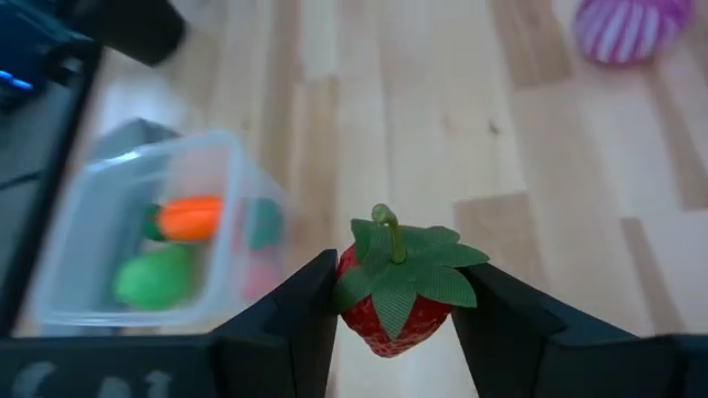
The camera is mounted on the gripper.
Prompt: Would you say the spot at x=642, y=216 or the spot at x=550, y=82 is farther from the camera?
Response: spot at x=550, y=82

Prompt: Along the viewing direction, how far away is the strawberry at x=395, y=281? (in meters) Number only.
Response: 0.084

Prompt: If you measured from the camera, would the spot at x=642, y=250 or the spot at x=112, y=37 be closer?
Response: spot at x=642, y=250

